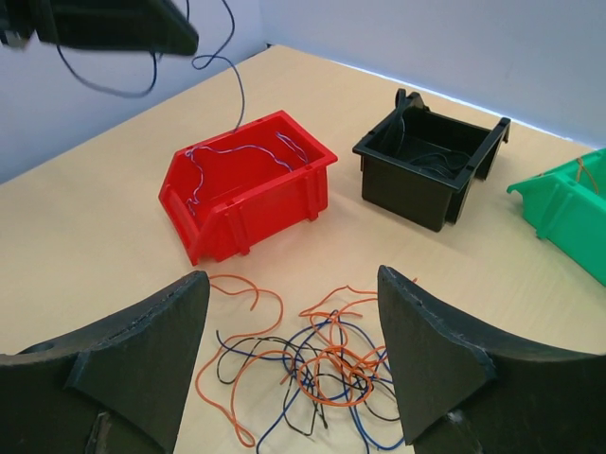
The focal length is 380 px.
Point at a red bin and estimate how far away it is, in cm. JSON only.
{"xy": [218, 179], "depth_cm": 45.7}
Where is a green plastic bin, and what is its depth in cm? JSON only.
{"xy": [564, 208], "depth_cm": 35.2}
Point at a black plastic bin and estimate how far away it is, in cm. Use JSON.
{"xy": [421, 155], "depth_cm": 50.0}
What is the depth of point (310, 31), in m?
0.724
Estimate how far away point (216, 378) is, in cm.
32.5
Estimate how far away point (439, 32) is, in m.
0.553
